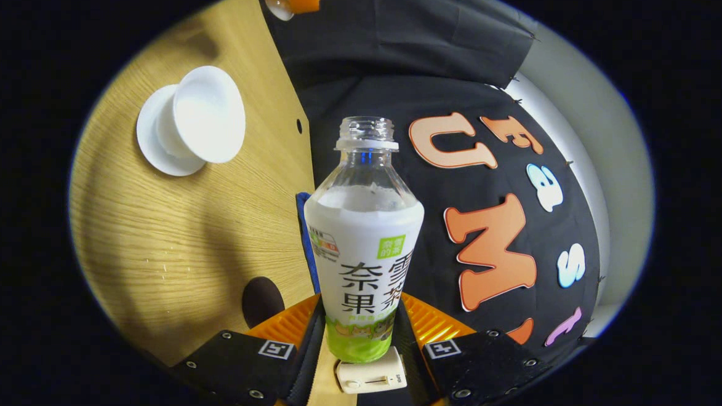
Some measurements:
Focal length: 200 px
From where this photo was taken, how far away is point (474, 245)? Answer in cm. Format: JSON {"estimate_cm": 50.5}
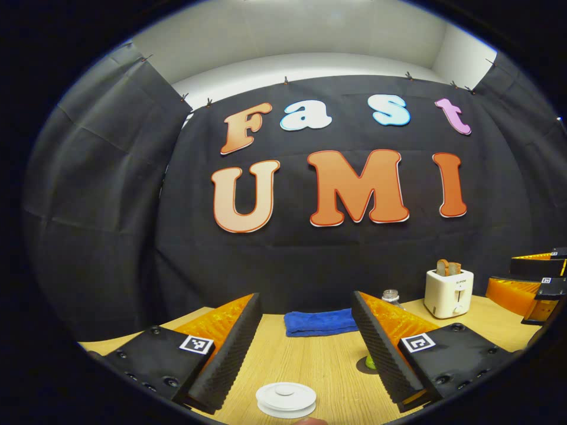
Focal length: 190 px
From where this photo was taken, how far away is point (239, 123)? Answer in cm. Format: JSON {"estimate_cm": 90.3}
